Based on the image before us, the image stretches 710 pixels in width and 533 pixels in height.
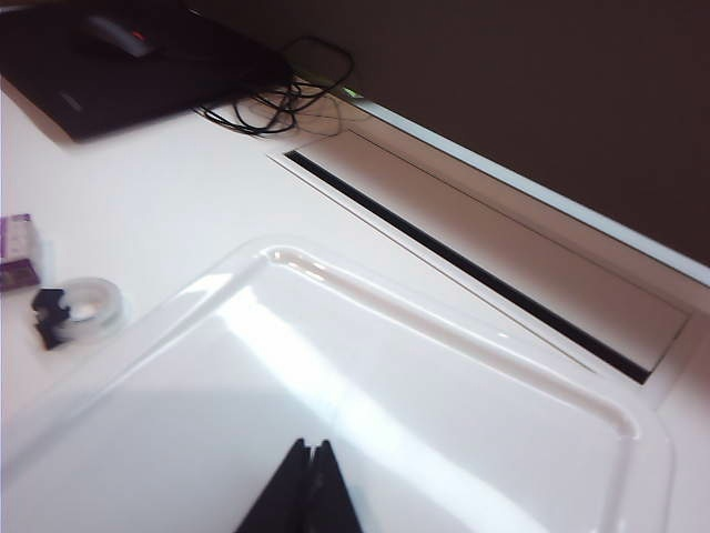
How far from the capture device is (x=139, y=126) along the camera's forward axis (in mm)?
530

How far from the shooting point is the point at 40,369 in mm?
306

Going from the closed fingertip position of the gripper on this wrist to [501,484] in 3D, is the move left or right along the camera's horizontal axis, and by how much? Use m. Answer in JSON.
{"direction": "right", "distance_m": 0.085}

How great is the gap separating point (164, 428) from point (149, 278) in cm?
12.6

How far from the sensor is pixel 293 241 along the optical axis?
411 millimetres

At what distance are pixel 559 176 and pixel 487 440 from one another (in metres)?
0.259

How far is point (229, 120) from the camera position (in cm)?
55.2

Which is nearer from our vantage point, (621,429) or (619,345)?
(621,429)

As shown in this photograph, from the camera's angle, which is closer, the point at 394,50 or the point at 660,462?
the point at 660,462

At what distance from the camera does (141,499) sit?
10.04 inches

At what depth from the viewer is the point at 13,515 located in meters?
0.244

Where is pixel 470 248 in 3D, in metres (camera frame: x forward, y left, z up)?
(0.421, -0.092, 0.014)

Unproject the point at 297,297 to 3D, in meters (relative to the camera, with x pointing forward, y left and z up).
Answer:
(0.365, 0.046, -0.023)

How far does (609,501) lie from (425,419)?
10.5cm

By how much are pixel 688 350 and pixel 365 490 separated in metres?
0.250

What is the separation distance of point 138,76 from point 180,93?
58 millimetres

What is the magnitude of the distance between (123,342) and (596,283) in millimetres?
347

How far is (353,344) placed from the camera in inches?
13.25

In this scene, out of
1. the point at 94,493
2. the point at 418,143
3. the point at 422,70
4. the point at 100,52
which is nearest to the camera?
the point at 94,493

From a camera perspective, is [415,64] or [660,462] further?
[415,64]

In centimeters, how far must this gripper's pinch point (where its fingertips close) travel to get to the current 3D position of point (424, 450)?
20.6

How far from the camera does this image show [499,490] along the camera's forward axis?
0.889 feet

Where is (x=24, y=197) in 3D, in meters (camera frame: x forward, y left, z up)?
(0.427, 0.284, 0.057)

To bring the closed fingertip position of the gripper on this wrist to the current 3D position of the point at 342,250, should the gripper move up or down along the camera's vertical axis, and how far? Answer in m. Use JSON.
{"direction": "up", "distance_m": 0.049}

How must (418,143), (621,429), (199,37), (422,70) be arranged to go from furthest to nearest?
(199,37) → (418,143) → (422,70) → (621,429)

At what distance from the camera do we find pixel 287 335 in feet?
1.110

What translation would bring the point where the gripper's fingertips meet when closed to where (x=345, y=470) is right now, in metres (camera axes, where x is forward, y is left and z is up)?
(0.177, 0.000, -0.074)
